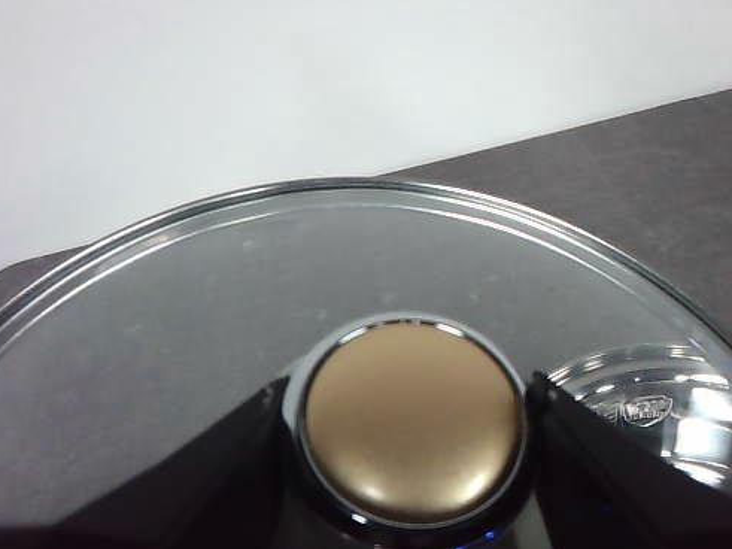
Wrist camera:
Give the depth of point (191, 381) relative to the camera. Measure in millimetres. 178
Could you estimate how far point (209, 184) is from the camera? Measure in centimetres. 77.8
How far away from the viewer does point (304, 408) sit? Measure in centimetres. 11.3
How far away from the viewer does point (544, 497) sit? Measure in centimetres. 11.2
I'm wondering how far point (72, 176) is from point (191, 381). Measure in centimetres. 64.1
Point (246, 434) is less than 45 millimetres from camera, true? No
